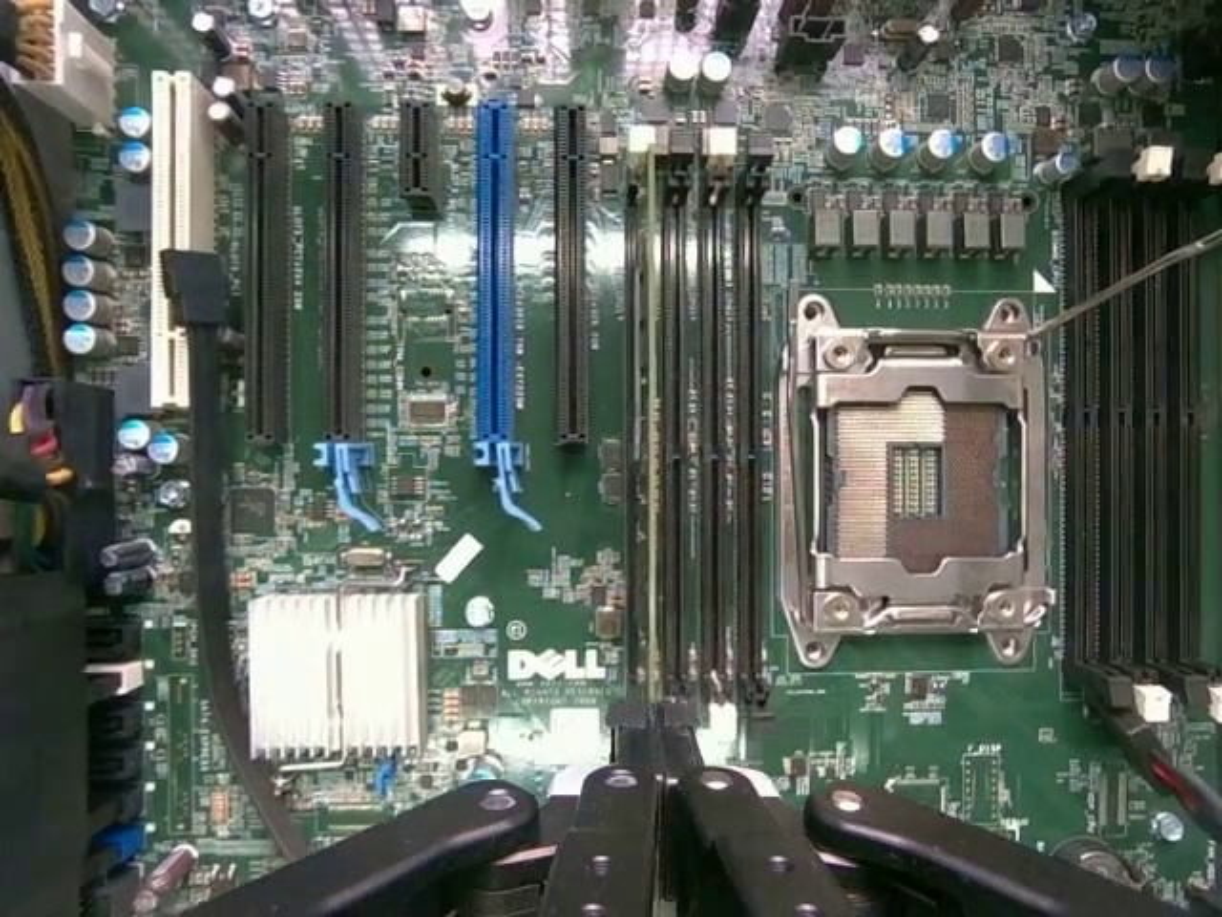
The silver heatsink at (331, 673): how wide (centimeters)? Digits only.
4.4

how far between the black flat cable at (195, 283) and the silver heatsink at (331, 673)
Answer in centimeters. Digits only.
10.3

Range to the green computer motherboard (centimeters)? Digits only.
20.7

